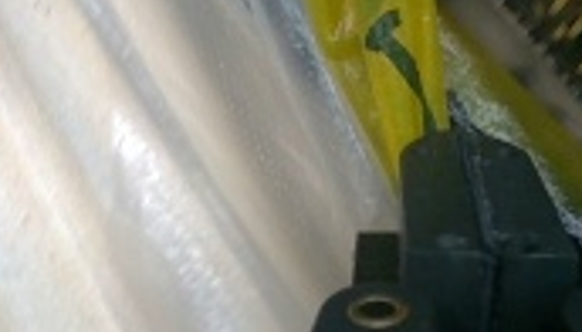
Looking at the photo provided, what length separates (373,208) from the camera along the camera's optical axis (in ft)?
0.389

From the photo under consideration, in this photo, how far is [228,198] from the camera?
0.129 metres

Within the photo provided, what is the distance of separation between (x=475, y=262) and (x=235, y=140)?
0.065m

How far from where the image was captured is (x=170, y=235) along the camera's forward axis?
0.128 meters

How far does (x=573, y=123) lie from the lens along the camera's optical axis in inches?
4.90

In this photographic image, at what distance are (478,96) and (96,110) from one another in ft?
0.223

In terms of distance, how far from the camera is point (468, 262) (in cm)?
7.3

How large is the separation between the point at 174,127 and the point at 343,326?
7.2 cm

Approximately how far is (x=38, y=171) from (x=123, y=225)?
17 mm

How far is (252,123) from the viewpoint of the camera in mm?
131

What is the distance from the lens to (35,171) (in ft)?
0.432

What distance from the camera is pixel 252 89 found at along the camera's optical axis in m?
0.132

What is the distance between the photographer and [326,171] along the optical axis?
0.422 feet

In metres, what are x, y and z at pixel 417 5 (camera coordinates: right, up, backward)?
(0.018, 0.022, -0.099)

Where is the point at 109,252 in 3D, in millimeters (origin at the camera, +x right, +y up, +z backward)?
(-29, -14, -128)

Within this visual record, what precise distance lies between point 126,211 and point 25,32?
1.47 inches

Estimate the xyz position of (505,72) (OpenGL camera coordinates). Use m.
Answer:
(0.040, 0.017, -0.131)
